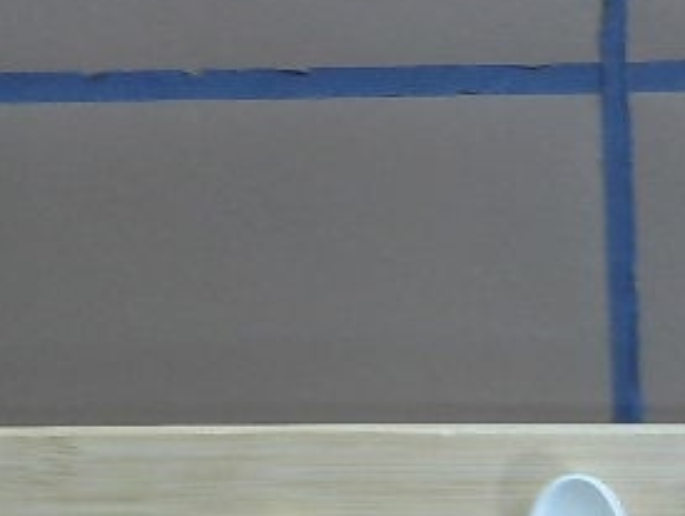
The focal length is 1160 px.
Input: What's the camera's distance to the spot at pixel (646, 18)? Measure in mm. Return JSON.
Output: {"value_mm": 378}
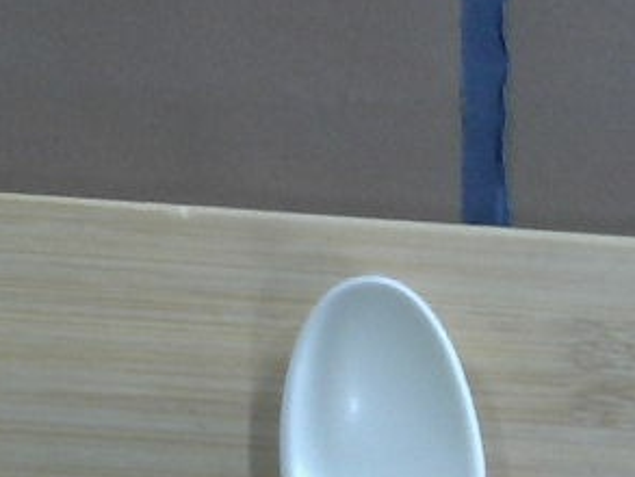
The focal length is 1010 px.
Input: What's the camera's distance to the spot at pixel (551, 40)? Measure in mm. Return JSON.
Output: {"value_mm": 209}
